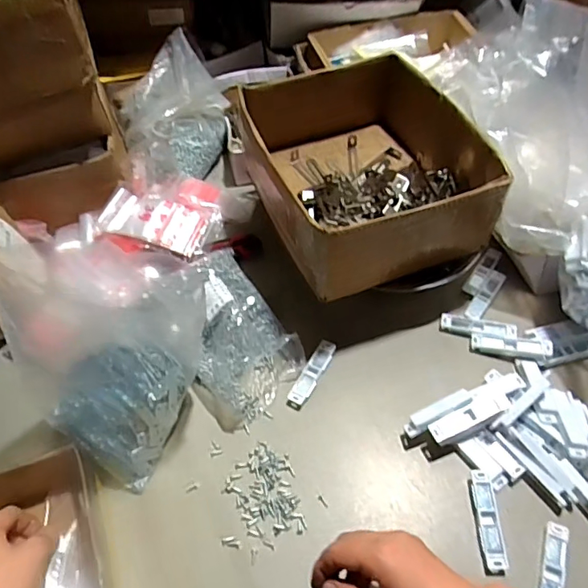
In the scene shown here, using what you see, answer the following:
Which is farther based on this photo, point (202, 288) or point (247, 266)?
point (247, 266)

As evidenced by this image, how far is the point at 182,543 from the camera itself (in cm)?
52.5

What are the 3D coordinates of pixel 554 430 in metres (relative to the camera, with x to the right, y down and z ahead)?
(0.291, 0.152, 0.568)

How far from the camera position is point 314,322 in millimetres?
676

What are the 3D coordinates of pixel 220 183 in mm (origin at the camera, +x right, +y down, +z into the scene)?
(-126, -189, 870)

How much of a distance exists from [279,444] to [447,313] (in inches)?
11.07

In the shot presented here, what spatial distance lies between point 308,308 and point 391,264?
0.136 meters

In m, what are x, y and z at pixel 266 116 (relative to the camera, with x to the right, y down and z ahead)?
(-0.039, -0.251, 0.721)

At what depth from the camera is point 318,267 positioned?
1.916 ft

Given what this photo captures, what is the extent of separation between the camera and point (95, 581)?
49.5 centimetres

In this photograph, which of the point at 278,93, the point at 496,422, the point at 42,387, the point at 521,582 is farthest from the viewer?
the point at 278,93

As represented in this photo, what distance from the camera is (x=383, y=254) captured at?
584 mm

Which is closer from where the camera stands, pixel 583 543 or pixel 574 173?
pixel 583 543

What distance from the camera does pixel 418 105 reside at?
2.346 feet

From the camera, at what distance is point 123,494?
0.553 m

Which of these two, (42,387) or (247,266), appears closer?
(42,387)

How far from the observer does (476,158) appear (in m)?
0.631

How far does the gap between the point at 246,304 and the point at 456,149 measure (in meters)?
0.343

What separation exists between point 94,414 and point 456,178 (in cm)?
53.4

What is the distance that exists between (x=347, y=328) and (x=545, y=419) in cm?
25.0

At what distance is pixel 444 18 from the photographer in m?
0.918

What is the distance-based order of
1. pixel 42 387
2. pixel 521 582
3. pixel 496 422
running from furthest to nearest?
pixel 42 387, pixel 496 422, pixel 521 582

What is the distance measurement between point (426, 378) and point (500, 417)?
3.96 inches
